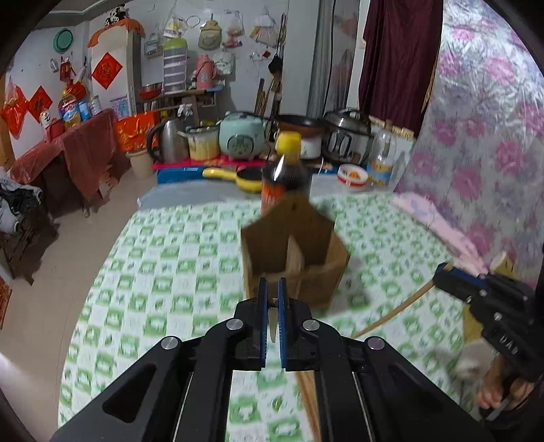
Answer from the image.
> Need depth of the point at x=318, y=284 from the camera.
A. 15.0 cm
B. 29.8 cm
B.
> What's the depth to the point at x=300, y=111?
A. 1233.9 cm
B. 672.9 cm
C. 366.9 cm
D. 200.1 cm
D.
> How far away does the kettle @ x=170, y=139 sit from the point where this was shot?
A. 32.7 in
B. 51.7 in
A.
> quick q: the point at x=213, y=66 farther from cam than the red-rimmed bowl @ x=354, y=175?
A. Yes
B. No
A.
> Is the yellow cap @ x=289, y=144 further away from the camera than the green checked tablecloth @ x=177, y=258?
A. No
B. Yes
A.
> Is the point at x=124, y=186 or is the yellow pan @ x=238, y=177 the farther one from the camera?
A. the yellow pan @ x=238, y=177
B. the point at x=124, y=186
B.
